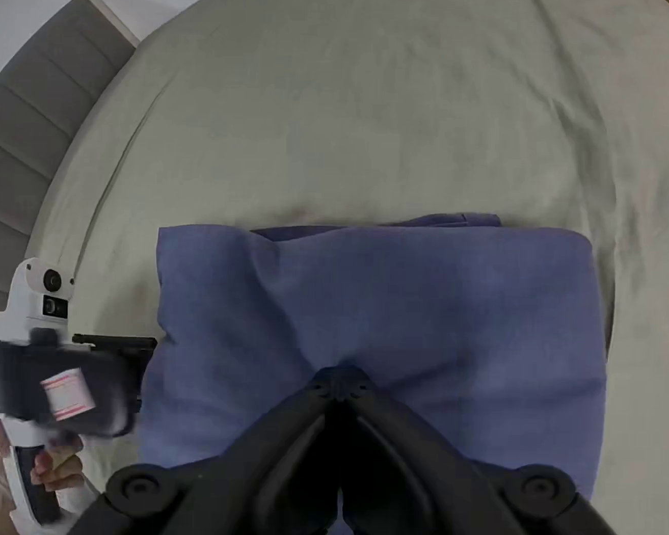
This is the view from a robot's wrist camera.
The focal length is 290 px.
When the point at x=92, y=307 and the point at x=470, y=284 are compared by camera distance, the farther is the point at x=92, y=307.
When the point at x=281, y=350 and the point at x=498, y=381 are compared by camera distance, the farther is the point at x=281, y=350.
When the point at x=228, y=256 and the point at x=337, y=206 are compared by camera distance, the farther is the point at x=337, y=206.
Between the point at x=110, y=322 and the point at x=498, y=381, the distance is twenty-nine centimetres.
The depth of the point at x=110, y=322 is twenty-one centimetres.
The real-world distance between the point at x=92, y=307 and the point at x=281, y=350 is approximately twenty-four centimetres.
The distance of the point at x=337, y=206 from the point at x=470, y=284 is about eight centimetres.
